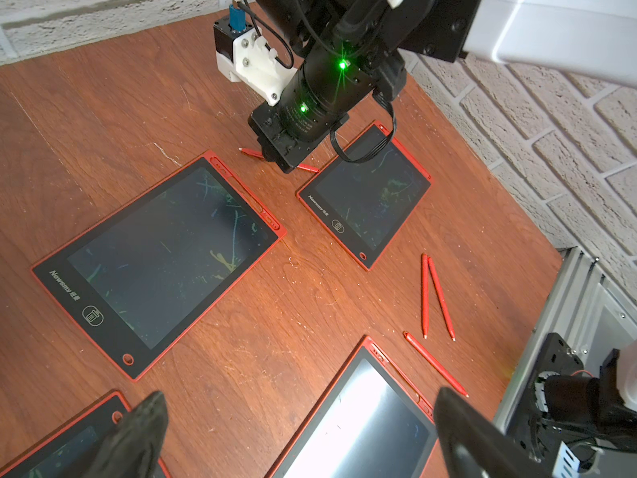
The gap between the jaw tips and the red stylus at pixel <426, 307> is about thirty-three centimetres.
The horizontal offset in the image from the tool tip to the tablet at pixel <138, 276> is seventeen centimetres left.
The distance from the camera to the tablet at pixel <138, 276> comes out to twenty-eight centimetres.
